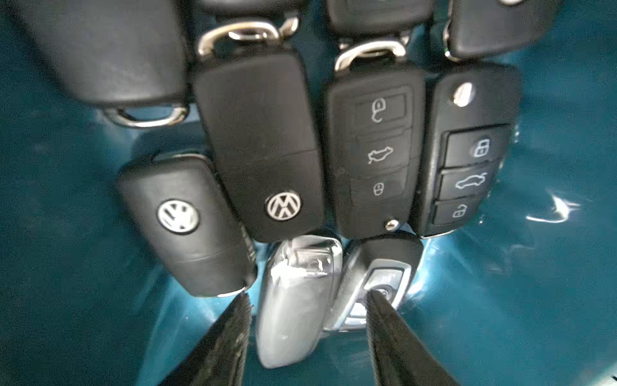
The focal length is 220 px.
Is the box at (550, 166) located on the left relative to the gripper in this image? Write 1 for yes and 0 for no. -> 0
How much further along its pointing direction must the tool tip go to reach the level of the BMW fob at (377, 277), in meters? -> 0.007 m.
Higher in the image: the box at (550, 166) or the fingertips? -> The box at (550, 166).
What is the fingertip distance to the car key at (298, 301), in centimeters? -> 0.7 cm.
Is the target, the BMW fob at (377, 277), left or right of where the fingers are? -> Right.
